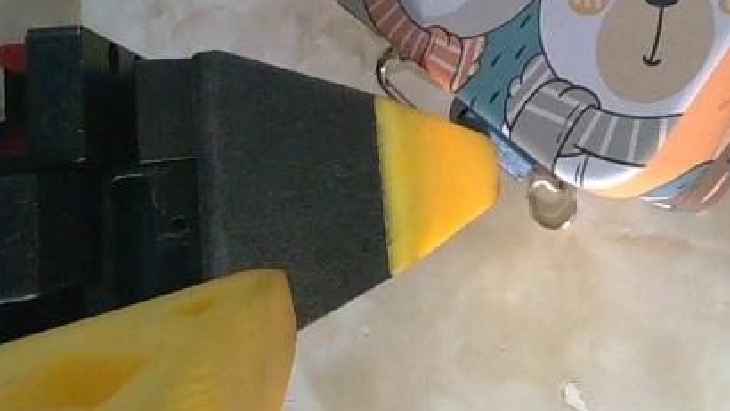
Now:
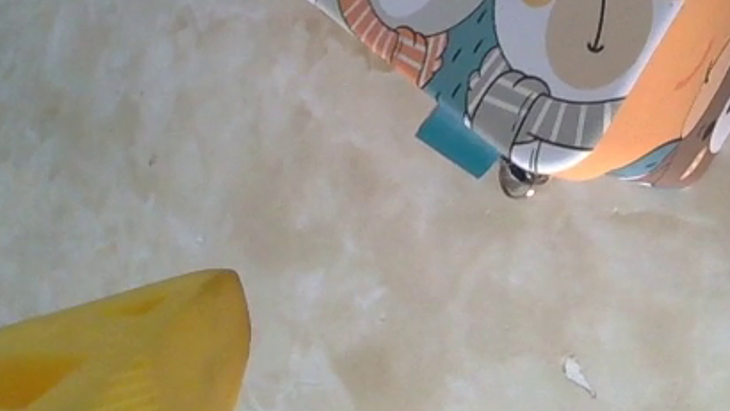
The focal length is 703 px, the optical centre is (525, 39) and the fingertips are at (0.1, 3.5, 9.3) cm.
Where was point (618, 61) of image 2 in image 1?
[676, 76]
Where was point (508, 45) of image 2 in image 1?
[554, 53]
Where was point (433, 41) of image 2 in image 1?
[470, 44]
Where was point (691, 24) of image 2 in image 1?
out of view
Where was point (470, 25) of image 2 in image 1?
[512, 30]
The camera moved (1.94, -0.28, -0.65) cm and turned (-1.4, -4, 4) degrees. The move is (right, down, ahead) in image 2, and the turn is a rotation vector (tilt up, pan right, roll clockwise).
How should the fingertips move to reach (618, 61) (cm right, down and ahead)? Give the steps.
In image 1: (676, 76)
Lens distortion: small
Corrected for the turn = (676, 76) rotated by (1.4, 4, -4) degrees = (730, 47)
Disparity in x = 730 - 618 = 112 px
Pixels from centre = 730 - 525 = 205 px
Depth = (focal length * move right - pixels from centre * move ahead) / disparity = (703 * 1.94 - 205 * (-0.65)) / 112 = (1363.82 - (-133.25)) / 112 = 1497.07 / 112 = 13.4 cm
Right of the camera = (x - centre x) * depth / focal length = (618 - 525) * 13.4 / 703 = 1.8 cm
Down from the camera = (y - centre y) * depth / focal length = (61 - 39) * 13.4 / 703 = 0.4 cm
Offset = (right, down, depth) - fingertips = (1.8, 0.4, 13.4) - (0.1, 3.5, 9.3) = (1.7, -3.1, 4.1) cm
Would closing now pinch that exact spot? no
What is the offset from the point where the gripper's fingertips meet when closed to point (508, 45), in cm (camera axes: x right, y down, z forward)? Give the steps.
In image 1: (554, 53)
Lens distortion: small
Corrected for the turn = (554, 53) rotated by (1.4, 4, -4) degrees = (604, 32)
Disparity in x = 604 - 508 = 96 px
Pixels from centre = 604 - 525 = 79 px
Depth = (focal length * move right - pixels from centre * move ahead) / disparity = (703 * 1.94 - 79 * (-0.65)) / 96 = (1363.82 - (-51.35)) / 96 = 1415.17 / 96 = 14.7 cm
Right of the camera = (x - centre x) * depth / focal length = (508 - 525) * 14.7 / 703 = -0.4 cm
Down from the camera = (y - centre y) * depth / focal length = (45 - 39) * 14.7 / 703 = 0.1 cm
Offset = (right, down, depth) - fingertips = (-0.4, 0.1, 14.7) - (0.1, 3.5, 9.3) = (-0.5, -3.4, 5.4) cm
Would closing now pinch that exact spot? no
